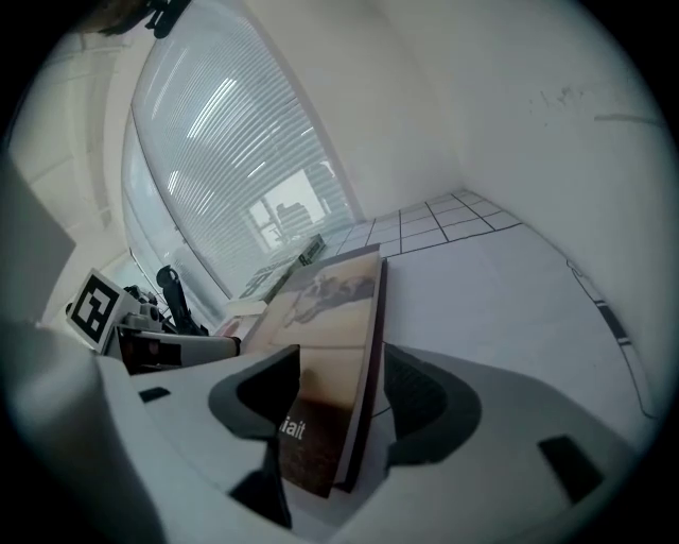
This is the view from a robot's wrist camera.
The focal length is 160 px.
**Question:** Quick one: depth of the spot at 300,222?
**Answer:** Approximately 542 mm.

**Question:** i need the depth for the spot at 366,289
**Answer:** Approximately 133 mm.

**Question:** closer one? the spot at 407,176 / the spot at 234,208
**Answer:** The spot at 407,176.

